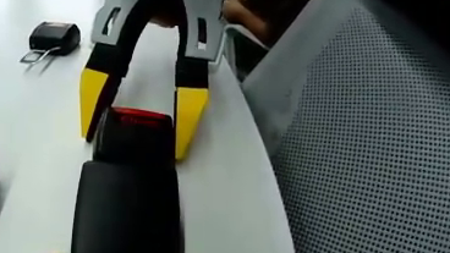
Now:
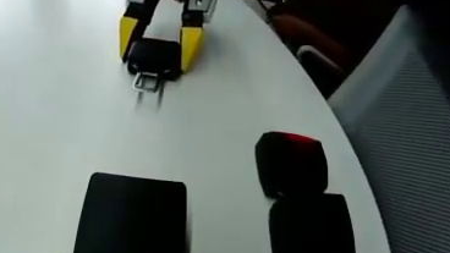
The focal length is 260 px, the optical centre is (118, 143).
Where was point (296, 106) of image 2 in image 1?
hidden
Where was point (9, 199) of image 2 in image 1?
out of view
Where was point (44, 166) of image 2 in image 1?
out of view
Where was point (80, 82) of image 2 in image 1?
out of view
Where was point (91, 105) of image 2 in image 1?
out of view
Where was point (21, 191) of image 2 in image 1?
out of view
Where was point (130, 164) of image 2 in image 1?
out of view
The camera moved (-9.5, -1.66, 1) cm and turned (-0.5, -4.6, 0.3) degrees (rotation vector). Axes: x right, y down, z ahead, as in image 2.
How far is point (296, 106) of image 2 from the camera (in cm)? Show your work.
In image 1: hidden, so can't triangulate
Estimated depth ≈ 22.6 cm
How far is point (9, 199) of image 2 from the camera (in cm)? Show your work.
In image 1: out of view, so can't triangulate
Estimated depth ≈ 15.4 cm
